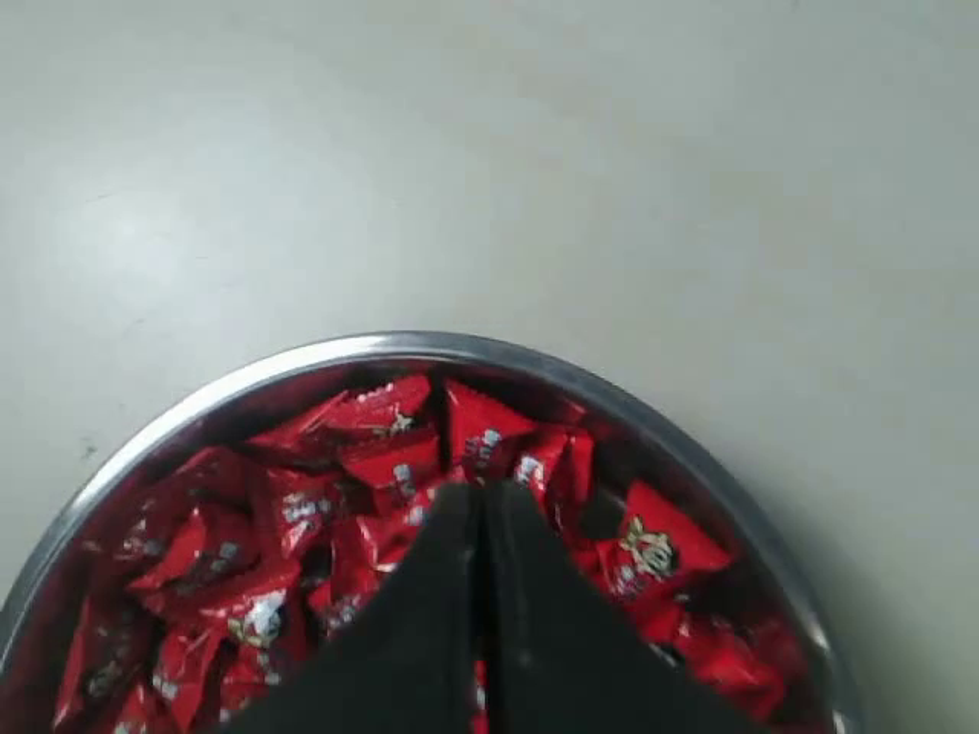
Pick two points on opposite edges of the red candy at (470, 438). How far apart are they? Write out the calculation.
Real span ≈ 2.1 cm
Opposite edges: (456, 463), (493, 399)
Span in pixels = sqrt((493 - 456)^2 + (463 - 399)^2) = 74 px
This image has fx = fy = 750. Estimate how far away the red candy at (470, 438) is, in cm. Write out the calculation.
Distance from the camera = focal length * real span / span in pixels = 750 * 2.1 / 74 = 21.3 cm
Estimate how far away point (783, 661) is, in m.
0.181
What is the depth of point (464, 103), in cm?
26.7
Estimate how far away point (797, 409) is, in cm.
22.0
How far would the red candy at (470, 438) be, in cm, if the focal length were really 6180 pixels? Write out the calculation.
Distance from the camera = focal length * real span / span in pixels = 6180 * 2.1 / 74 = 175.4 cm
